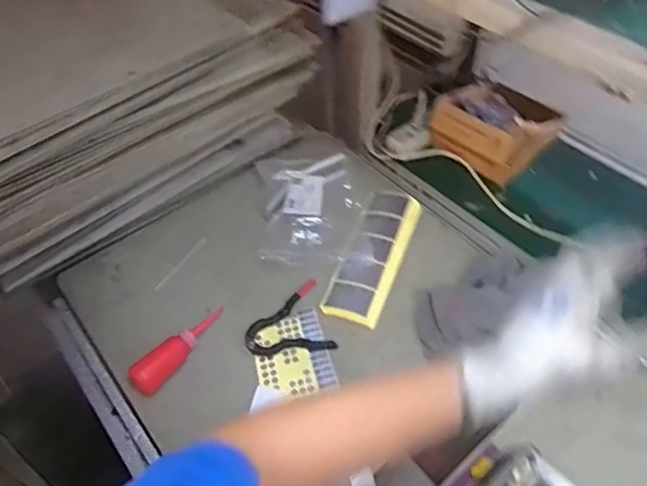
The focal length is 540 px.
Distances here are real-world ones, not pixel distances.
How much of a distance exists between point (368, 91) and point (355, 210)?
0.780 ft

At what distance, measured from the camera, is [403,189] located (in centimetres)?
101.5

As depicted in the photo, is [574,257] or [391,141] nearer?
[574,257]

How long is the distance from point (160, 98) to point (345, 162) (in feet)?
1.20

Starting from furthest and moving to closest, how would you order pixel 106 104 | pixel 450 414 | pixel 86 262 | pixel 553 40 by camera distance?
pixel 86 262, pixel 106 104, pixel 553 40, pixel 450 414

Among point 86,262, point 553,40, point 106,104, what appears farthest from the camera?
point 86,262

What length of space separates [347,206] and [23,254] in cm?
53.6

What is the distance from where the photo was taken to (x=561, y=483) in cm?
55.9

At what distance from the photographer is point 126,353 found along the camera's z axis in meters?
0.83

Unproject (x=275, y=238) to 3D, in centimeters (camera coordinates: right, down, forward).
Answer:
(-8.2, -0.8, 92.9)

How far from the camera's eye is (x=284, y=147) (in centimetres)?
109.7

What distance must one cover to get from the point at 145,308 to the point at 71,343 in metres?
0.12

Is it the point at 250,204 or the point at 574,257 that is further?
the point at 250,204

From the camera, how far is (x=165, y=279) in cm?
91.5

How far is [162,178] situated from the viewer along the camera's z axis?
0.96 metres

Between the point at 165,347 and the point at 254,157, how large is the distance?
0.43 meters

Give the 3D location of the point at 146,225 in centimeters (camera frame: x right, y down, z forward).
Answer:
(-32.6, -3.2, 99.8)

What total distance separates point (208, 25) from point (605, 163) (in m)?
0.85

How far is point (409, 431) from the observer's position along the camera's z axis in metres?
0.39

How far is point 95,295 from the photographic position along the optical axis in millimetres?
905

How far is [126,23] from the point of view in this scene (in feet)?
3.55

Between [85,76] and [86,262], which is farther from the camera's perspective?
[85,76]

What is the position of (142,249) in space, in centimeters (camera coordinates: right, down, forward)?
(-32.1, 1.1, 96.0)
